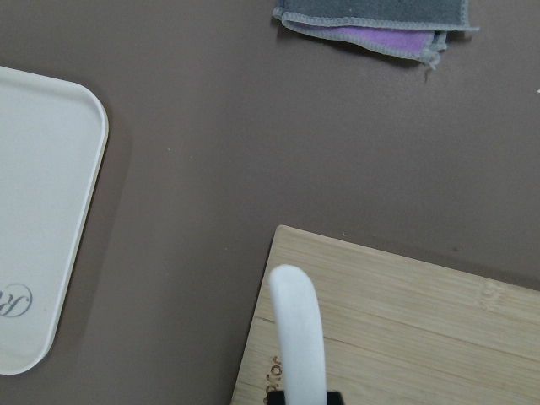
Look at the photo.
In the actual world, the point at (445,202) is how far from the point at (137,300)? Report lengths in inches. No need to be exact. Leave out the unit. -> 9
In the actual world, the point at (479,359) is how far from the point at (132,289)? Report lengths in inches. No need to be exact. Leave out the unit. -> 9
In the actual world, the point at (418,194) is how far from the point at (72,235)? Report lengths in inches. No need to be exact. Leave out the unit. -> 10
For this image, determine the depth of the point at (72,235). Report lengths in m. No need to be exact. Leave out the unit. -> 0.29
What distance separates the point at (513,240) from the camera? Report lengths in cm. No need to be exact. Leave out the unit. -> 26
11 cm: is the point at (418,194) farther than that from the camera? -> Yes
